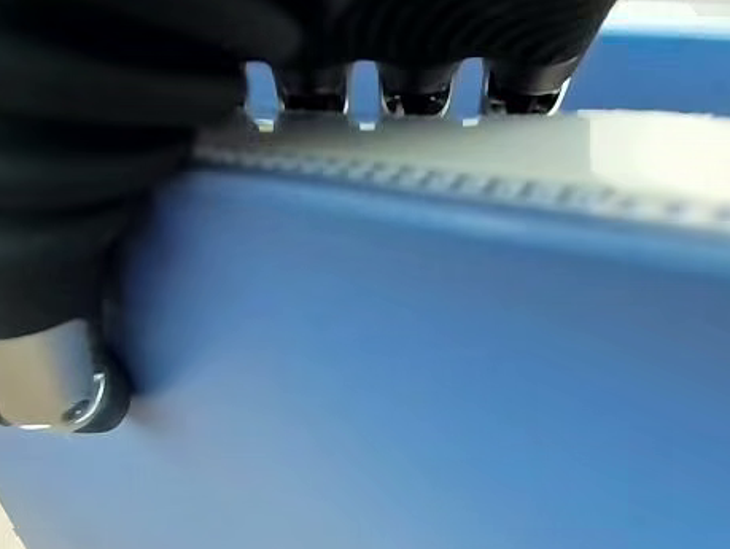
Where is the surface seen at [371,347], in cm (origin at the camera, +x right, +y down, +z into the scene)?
(0.1, 1.1, 7.3)

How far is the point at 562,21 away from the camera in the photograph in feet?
0.25

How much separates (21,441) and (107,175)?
10.5 centimetres

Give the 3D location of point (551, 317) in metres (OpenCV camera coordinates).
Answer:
(0.022, 0.005, 0.063)

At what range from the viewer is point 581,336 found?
2.50 inches

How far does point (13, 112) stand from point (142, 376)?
0.187 ft

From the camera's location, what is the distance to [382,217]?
0.213ft

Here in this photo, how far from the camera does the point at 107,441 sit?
10.9cm

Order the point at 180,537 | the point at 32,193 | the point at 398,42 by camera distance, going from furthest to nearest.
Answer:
1. the point at 180,537
2. the point at 398,42
3. the point at 32,193

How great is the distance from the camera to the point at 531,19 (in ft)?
0.25

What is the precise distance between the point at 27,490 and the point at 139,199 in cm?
12.4

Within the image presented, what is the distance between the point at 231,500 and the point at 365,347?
56 mm

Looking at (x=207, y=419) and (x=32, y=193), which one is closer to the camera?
(x=32, y=193)

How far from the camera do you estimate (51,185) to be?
5.8 centimetres

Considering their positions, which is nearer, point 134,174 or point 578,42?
point 134,174

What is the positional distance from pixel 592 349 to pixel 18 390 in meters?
0.09

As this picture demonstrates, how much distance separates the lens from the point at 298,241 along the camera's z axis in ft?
0.23

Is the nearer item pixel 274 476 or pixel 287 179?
pixel 287 179

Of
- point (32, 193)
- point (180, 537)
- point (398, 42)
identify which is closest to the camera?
point (32, 193)

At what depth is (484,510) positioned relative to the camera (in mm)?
79

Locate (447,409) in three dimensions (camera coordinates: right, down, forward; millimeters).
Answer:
(12, 20, 73)

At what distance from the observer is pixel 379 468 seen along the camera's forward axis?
83 mm

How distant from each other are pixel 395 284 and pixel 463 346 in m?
0.01
